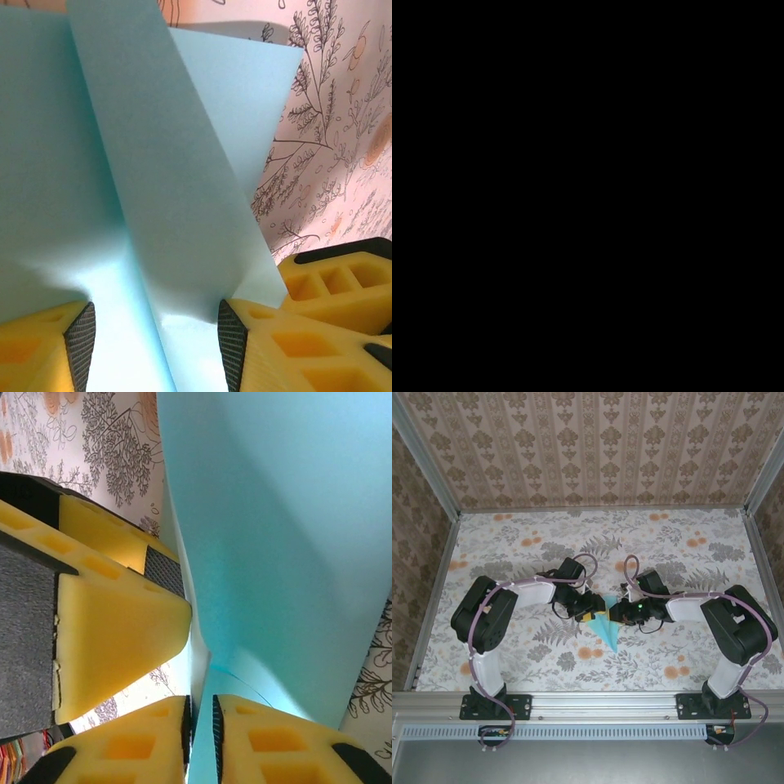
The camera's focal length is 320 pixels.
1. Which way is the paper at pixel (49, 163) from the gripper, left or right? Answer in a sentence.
Relative to the gripper, the paper at pixel (49, 163) is on the left.
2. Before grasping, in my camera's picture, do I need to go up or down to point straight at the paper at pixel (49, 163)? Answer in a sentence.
In this camera frame, the fingers aim at the paper at pixel (49, 163) once they move up.
